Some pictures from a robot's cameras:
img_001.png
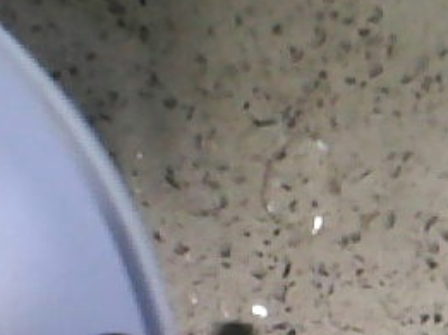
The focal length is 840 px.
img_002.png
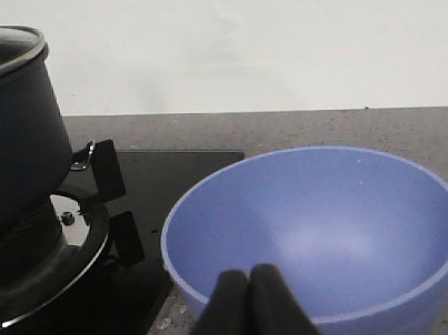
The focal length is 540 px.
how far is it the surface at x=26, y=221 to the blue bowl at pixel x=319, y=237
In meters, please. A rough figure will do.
About 0.19 meters.
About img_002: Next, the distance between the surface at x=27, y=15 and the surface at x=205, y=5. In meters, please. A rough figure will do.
Best guess: 0.21 meters.
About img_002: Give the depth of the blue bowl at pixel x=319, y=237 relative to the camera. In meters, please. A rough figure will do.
0.34 meters or so.
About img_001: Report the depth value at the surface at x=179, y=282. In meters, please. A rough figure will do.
That's 0.17 meters.
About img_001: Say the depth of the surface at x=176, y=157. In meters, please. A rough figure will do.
I'd estimate 0.17 meters.
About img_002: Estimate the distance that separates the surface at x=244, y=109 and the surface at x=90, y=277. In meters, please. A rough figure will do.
Roughly 0.30 meters in a straight line.
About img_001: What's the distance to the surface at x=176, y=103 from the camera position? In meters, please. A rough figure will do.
The depth is 0.17 meters.
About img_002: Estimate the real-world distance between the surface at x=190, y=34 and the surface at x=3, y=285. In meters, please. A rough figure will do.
approx 0.33 meters
